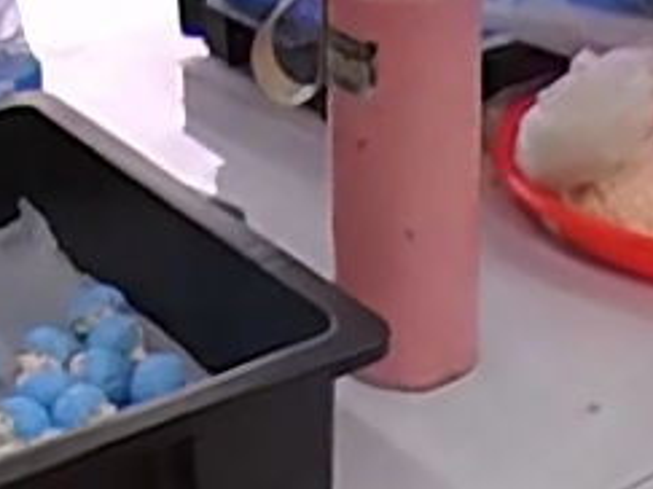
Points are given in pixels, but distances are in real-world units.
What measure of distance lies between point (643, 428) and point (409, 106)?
17.5 centimetres

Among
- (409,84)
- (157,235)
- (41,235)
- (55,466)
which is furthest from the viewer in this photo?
(41,235)

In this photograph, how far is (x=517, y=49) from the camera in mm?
909

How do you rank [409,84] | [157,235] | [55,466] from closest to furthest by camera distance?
[55,466] < [409,84] < [157,235]

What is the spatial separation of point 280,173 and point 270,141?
0.03 meters

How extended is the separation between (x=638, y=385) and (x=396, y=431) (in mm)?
116

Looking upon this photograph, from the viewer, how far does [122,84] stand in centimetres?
107.1

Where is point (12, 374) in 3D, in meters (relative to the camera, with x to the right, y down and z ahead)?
(-0.142, 0.059, 0.684)

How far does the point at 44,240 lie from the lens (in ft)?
2.58

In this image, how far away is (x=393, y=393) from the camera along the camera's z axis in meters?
0.69

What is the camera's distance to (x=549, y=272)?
803 mm

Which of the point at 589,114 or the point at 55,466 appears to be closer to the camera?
the point at 55,466

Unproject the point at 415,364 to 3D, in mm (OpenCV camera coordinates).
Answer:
(39, 54, 699)

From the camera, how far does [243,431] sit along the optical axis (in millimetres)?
565

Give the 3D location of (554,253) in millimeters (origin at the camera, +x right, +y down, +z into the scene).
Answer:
(118, 5, 811)

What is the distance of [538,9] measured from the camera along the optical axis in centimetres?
89.2

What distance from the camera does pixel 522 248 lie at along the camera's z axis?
81.8 centimetres

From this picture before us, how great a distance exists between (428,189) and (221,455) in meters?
0.17

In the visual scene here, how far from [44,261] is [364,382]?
0.20m

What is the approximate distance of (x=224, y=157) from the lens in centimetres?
106.8

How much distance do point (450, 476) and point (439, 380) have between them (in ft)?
0.21

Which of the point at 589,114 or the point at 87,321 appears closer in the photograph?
the point at 87,321
